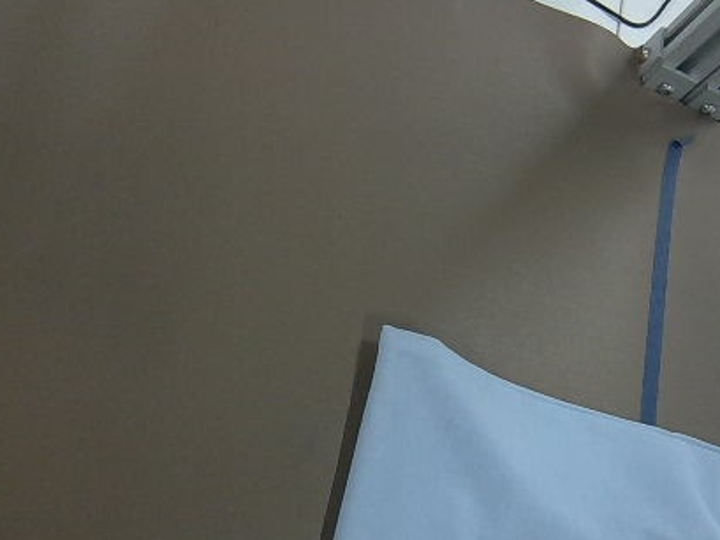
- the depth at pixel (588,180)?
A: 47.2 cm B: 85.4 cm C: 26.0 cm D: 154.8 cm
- A
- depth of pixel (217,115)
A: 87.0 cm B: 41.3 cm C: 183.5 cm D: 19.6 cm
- B
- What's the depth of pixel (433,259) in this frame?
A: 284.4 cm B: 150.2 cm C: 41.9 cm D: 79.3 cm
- C
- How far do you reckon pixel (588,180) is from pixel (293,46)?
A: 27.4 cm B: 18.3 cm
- B
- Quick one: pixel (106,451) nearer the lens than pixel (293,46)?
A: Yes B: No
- A
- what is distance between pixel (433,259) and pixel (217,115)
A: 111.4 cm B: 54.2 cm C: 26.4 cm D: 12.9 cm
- D
